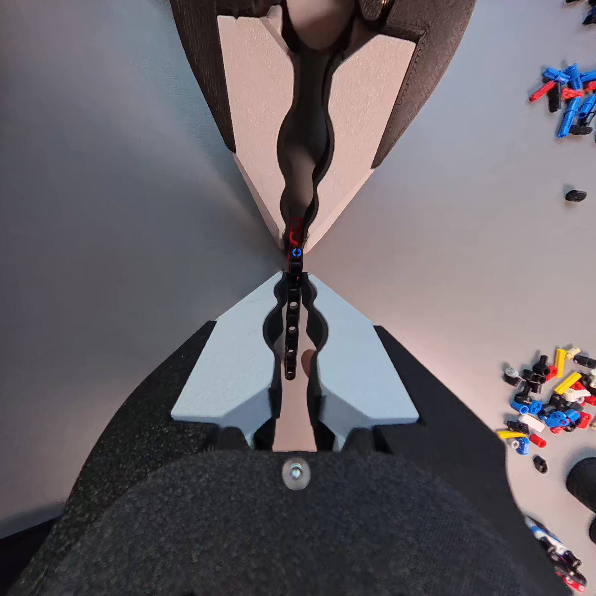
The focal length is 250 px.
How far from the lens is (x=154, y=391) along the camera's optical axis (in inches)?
2.74

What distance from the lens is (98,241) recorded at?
151mm

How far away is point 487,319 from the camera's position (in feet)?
0.630

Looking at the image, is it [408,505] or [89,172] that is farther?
[89,172]

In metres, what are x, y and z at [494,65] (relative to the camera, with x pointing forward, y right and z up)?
(0.162, 0.127, 0.151)

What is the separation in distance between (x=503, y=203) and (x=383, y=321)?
119mm

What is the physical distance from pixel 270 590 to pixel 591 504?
0.332 meters

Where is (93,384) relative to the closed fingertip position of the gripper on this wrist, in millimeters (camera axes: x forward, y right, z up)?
(12, -134, -71)

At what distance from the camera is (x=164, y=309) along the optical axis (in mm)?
162

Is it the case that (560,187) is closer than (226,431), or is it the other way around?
(226,431)

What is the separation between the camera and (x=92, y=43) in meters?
0.135

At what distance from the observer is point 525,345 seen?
0.200 meters

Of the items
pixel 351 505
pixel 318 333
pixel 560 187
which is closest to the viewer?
pixel 351 505

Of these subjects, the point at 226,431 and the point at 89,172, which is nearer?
the point at 226,431

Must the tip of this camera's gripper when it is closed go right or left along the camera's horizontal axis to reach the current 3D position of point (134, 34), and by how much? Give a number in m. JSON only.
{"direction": "left", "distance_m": 0.089}

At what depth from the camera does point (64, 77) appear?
0.136 meters

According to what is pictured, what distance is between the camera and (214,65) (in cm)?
8.7

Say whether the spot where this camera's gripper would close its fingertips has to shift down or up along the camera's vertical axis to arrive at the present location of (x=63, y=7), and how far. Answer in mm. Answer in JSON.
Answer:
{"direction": "up", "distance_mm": 138}

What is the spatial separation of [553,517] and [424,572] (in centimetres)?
33.6

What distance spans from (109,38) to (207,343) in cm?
17.9

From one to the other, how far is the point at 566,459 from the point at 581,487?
0.021 metres

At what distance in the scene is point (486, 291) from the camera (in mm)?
188

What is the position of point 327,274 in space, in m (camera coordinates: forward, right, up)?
(0.172, 0.020, 0.016)

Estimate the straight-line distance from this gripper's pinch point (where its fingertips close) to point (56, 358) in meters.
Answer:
0.163

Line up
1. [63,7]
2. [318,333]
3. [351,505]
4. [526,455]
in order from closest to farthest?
1. [351,505]
2. [318,333]
3. [63,7]
4. [526,455]

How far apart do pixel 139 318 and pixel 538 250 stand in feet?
0.944

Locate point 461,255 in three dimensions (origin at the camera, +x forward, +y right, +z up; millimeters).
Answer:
(181, 118, 31)
